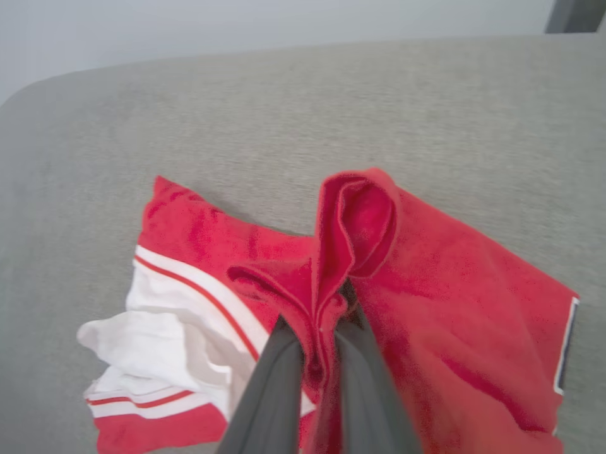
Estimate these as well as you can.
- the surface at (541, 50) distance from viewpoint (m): 0.232
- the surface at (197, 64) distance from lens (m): 0.369
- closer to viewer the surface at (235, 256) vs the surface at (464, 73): surface at (235, 256)
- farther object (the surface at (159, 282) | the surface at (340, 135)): surface at (340, 135)
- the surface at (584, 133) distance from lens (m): 0.196
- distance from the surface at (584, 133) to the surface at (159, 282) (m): 0.300
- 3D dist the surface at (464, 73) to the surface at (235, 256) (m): 0.232
